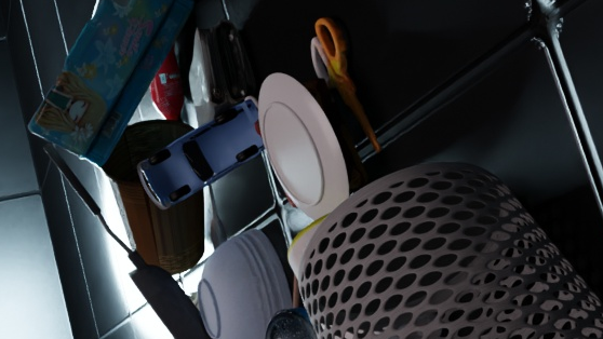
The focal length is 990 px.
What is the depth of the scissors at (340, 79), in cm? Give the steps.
Opposite edges: (331, 18), (375, 151)
Actual size across the line of sight ≈ 11.3 cm
Apparent size = sqrt((375 - 331)^2 + (151 - 18)^2) = 140 px
Distance from the camera = focal length * actual size / apparent size = 990 * 11.3 / 140 = 79.9 cm
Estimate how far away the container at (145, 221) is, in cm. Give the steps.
Opposite edges: (144, 120), (172, 274)
Actual size across the line of sight ≈ 19.9 cm
Apparent size = sqrt((172 - 144)^2 + (274 - 120)^2) = 157 px
Distance from the camera = focal length * actual size / apparent size = 990 * 19.9 / 157 = 125.5 cm
